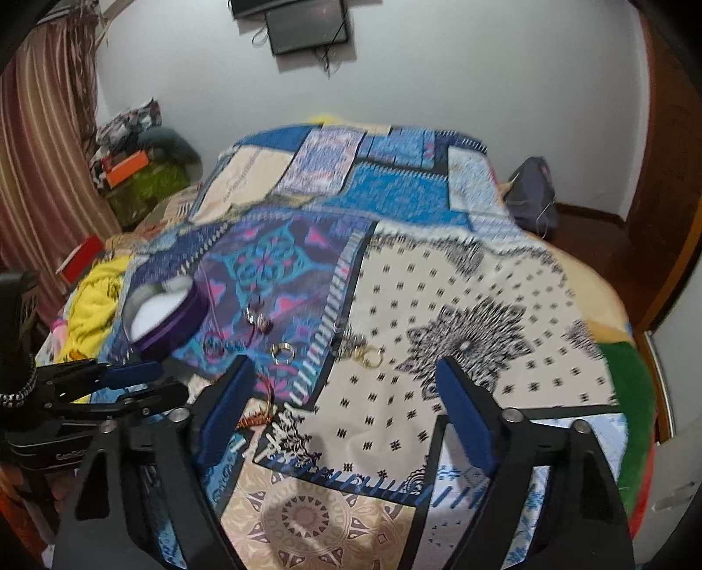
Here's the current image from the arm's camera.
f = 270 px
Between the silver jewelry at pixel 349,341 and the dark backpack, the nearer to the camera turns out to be the silver jewelry.
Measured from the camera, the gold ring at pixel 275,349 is 23.1 centimeters away.
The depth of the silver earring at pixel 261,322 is 24.9 centimeters.
